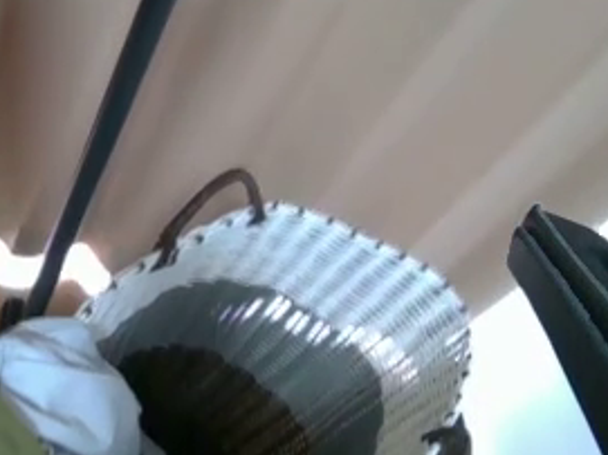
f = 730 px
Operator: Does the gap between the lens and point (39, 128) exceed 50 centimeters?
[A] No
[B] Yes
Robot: [B]
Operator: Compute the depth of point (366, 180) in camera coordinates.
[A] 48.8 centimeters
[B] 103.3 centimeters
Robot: [B]
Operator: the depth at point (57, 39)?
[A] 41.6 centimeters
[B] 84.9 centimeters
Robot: [B]
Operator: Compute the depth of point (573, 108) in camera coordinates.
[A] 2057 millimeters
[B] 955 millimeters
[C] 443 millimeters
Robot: [B]
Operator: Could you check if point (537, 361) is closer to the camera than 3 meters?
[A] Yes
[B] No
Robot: [A]
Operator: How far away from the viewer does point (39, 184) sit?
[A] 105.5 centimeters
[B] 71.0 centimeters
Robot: [A]
